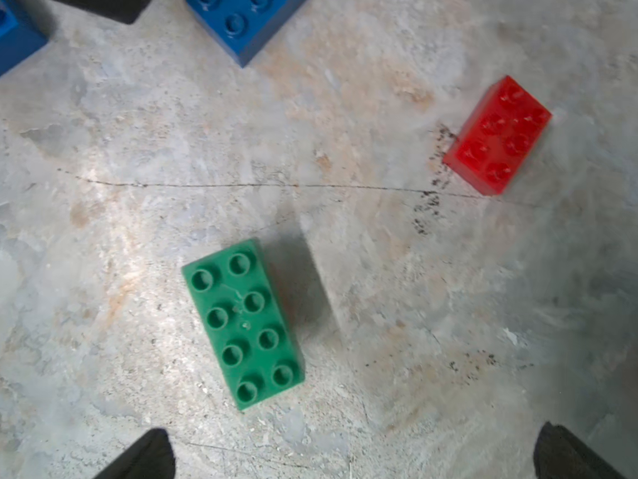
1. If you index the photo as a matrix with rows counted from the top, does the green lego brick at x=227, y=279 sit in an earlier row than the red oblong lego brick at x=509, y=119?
no
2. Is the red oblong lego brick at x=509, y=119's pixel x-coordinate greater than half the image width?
yes
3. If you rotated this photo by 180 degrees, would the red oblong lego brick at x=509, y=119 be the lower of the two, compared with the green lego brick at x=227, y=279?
yes
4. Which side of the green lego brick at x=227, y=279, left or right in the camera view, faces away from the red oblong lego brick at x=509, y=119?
left
